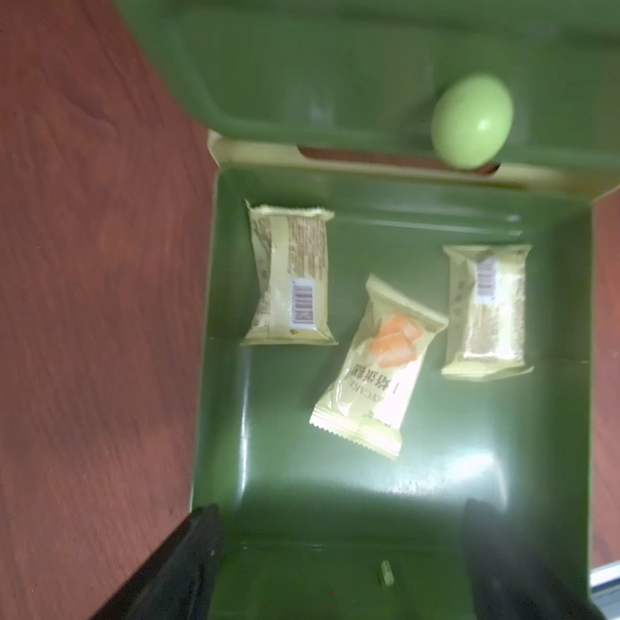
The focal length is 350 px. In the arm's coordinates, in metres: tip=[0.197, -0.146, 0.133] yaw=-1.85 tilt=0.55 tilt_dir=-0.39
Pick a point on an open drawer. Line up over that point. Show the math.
Open drawer: at (474, 461)
Spot straight below the gripper: (334, 421)
Error right in the picture ≈ 0.089 m
Error up in the picture ≈ -0.028 m
Picture right, in the arm's axes = (cos(yaw), sin(yaw)) = (cos(-1.85), sin(-1.85)) = (-0.276, -0.961)
Picture up, in the arm's axes = (-sin(yaw), cos(yaw)) = (0.961, -0.276)
Move = error right * picture right + error up * picture up = 0.089 * (-0.276, -0.961) + (-0.028) * (0.961, -0.276) = (-0.051, -0.078) m
New position = tip + move = (0.197, -0.146) + (-0.051, -0.078) = (0.146, -0.224) m
Length of the move = sqrt((-0.051)^2 + (-0.078)^2) = 0.093 m
Lined up already (within 0.02 m)? 0.093 >= 0.02, so no
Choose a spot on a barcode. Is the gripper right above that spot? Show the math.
Barcode: at (301, 304)
Spot straight below the gripper: (334, 421)
Error right in the picture ≈ -0.018 m
Error up in the picture ≈ 0.064 m
Picture right, in the arm's axes = (cos(yaw), sin(yaw)) = (cos(-1.85), sin(-1.85)) = (-0.276, -0.961)
Picture up, in the arm's axes = (-sin(yaw), cos(yaw)) = (0.961, -0.276)
Move = error right * picture right + error up * picture up = -0.018 * (-0.276, -0.961) + 0.064 * (0.961, -0.276) = (0.066, 0.000) m
New position = tip + move = (0.197, -0.146) + (0.066, 0.000) = (0.263, -0.146) m
Length of the move = sqrt(0.066^2 + 0.000^2) = 0.066 m
Lined up (within 0.02 m)? 0.066 >= 0.02, so no
